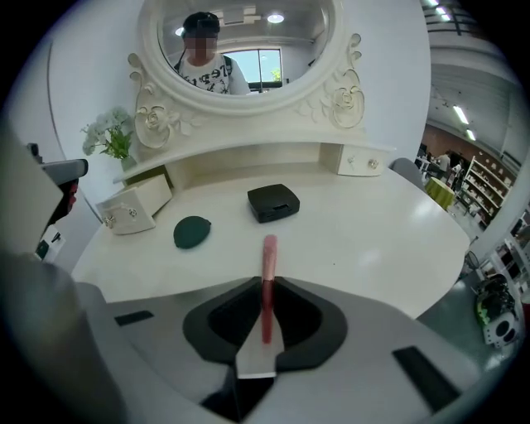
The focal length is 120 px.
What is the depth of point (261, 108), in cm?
24.7
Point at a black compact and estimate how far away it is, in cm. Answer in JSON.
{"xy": [274, 201], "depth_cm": 17.3}
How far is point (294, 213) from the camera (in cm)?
17.3
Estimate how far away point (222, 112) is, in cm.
24.0
